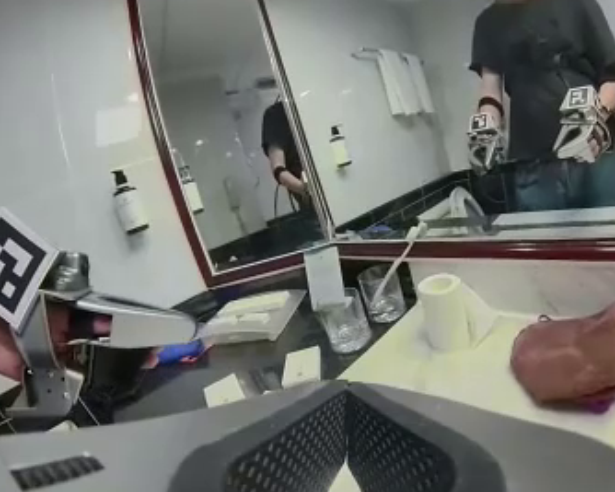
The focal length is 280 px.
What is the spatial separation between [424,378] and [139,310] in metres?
0.352

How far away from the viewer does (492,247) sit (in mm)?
372

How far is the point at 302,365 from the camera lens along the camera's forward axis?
456 mm

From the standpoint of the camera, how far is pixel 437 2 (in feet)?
4.254

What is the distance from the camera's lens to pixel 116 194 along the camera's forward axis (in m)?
0.638

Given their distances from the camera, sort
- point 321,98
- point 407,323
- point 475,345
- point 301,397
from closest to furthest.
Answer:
point 301,397 < point 475,345 < point 407,323 < point 321,98

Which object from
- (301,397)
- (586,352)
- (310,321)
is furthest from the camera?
(310,321)

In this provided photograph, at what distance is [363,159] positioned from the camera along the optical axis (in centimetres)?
119.9

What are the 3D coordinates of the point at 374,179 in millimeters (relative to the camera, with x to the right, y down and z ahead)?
(310, -311, 1244)

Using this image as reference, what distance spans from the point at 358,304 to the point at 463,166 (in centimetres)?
162.8

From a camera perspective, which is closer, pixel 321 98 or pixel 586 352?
pixel 586 352

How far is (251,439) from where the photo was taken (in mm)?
62

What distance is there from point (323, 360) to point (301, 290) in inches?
11.14

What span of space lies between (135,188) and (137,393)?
486 millimetres

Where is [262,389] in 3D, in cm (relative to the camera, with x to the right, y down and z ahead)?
(-8.1, 24.3, 44.6)

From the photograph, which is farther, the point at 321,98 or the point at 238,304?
the point at 321,98

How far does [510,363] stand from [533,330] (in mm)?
57

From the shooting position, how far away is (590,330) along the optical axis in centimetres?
22.7

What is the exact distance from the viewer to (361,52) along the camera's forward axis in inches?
46.68

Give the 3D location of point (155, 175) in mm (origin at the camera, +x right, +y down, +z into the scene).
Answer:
(-430, -193, 735)

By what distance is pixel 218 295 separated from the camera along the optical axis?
819mm

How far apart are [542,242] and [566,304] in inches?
4.10

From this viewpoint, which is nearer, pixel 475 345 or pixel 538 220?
pixel 475 345
